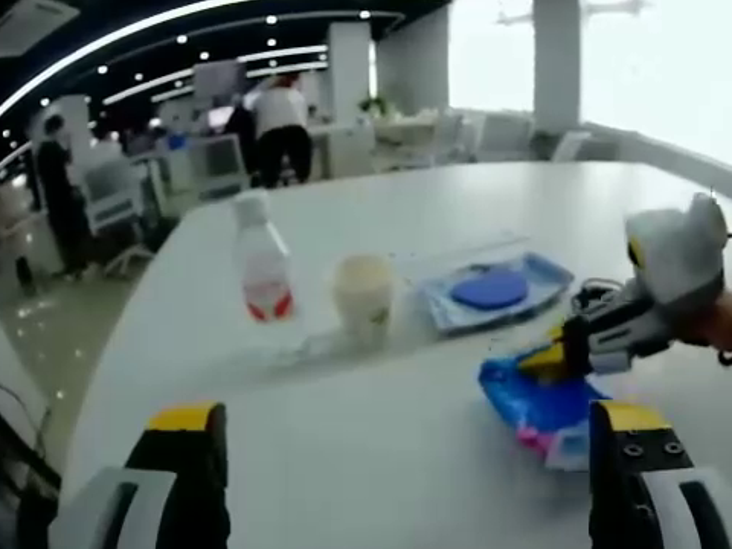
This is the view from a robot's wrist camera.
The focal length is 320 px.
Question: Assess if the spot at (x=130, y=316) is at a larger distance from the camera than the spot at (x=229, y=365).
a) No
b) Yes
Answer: b

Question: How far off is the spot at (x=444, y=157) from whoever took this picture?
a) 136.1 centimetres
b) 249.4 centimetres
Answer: b

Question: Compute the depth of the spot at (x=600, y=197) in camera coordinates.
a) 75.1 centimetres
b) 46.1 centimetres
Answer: a

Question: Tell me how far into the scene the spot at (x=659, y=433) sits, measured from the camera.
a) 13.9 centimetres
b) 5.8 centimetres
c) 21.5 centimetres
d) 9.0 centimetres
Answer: b

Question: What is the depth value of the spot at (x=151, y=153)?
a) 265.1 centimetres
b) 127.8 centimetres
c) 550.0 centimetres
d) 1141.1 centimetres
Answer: a

